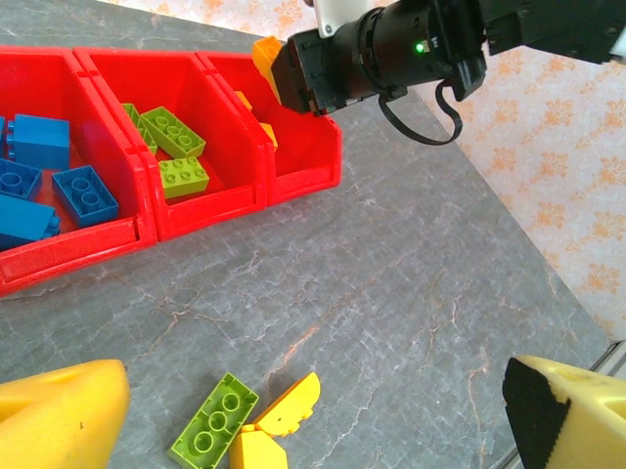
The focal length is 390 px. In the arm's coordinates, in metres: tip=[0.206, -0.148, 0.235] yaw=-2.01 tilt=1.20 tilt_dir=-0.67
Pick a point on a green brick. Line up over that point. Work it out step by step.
Green brick: at (213, 422)
Going straight down, the gripper lands: below the picture
Offset right in the picture ≈ 0.035 m
Offset up in the picture ≈ 0.038 m
Picture right, in the arm's axes = (cos(yaw), sin(yaw)) = (cos(-2.01), sin(-2.01)) = (-0.425, -0.905)
Picture up, in the arm's axes = (-sin(yaw), cos(yaw)) = (0.905, -0.425)
Move = offset right × picture right + offset up × picture up = 0.035 × (-0.425, -0.905) + 0.038 × (0.905, -0.425) = (0.020, -0.048) m
Goal = tip + move = (0.206, -0.148) + (0.020, -0.048) = (0.226, -0.196) m
Length of the move = √(0.020² + (-0.048)²) = 0.052 m
Lined up before the move (within 0.02 m)? 0.052 ≥ 0.02, so no
